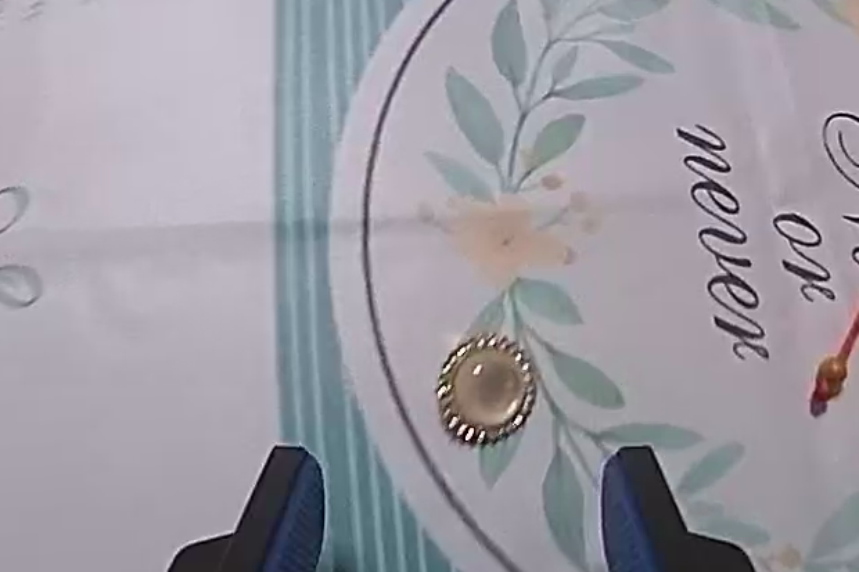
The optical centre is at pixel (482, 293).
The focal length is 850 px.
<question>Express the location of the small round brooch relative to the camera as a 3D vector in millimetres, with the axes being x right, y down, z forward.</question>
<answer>(3, 29, 160)</answer>
